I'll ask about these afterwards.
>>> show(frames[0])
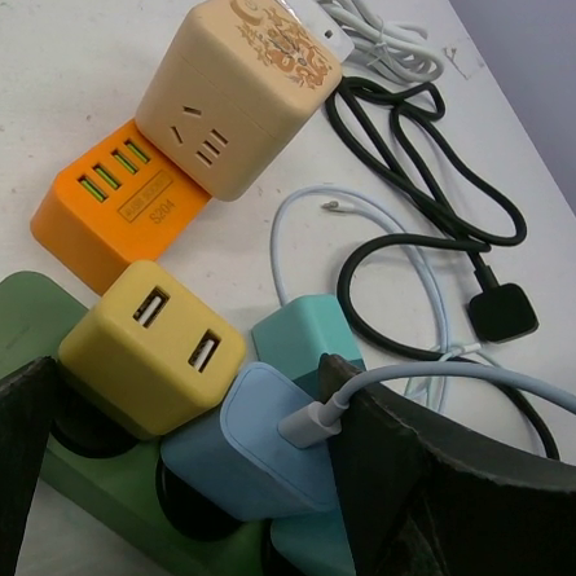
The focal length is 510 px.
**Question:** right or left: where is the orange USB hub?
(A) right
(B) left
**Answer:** B

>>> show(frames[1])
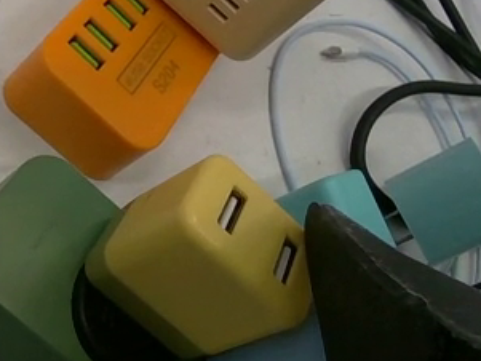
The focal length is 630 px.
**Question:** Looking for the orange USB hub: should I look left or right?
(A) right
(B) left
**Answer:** B

